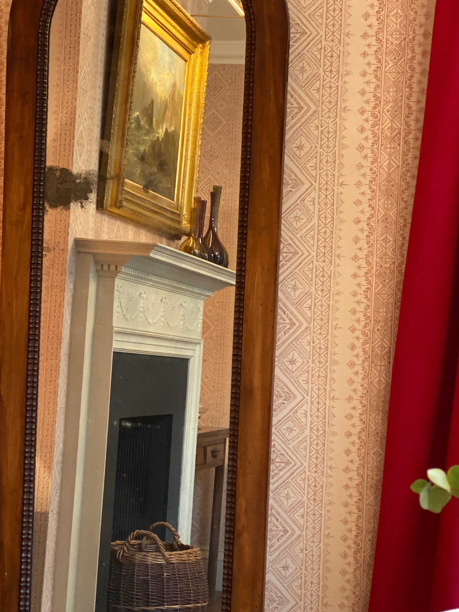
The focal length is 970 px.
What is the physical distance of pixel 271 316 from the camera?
2276mm

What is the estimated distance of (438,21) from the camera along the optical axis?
2.25 metres

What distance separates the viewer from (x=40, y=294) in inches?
92.3

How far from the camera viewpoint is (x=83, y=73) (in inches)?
91.6

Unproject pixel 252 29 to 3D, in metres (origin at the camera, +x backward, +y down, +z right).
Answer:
(-2.29, -0.65, 0.05)

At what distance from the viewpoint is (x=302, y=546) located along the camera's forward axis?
94.3 inches

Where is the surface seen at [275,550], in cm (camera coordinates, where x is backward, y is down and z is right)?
(-241, 61, 11)

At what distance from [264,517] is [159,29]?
1173 millimetres

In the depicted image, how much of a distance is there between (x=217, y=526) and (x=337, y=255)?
72 cm

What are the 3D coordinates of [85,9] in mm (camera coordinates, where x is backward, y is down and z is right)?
(-2341, -715, -349)

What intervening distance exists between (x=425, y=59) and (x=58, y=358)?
1131mm

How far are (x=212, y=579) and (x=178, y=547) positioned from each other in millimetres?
110

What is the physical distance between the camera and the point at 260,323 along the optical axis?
227cm

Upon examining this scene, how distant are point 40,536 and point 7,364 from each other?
1.41 feet

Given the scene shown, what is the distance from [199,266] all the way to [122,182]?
0.89 ft

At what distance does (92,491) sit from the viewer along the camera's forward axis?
7.54 feet

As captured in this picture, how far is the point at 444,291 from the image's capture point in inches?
88.1

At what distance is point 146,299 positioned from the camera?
7.52 ft
